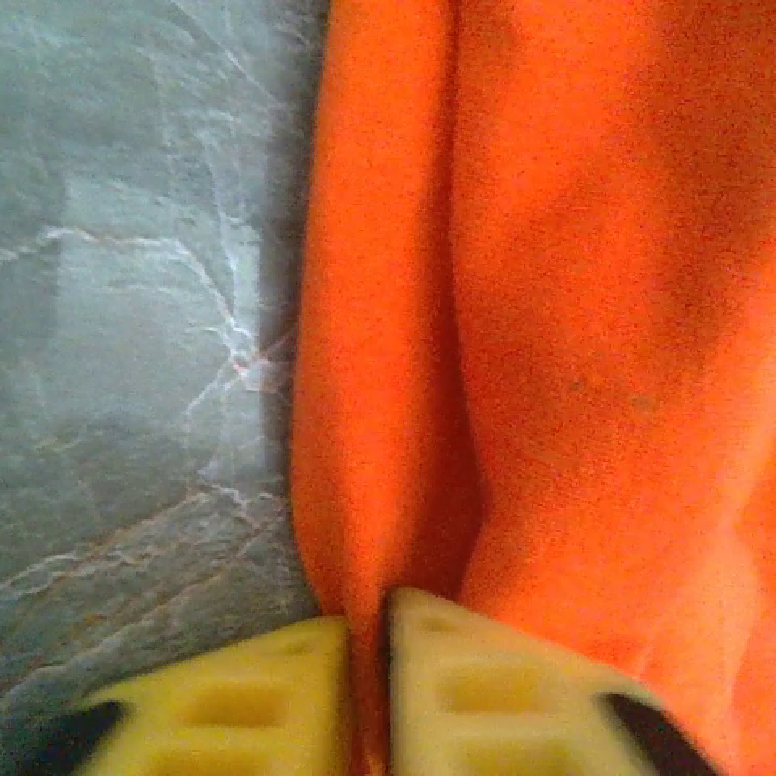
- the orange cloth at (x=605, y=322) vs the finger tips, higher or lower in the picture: higher
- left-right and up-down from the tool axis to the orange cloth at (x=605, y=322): right: 3 centimetres; up: 4 centimetres
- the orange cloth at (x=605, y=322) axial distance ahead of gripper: 1 centimetre
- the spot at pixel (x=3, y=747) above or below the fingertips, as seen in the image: below
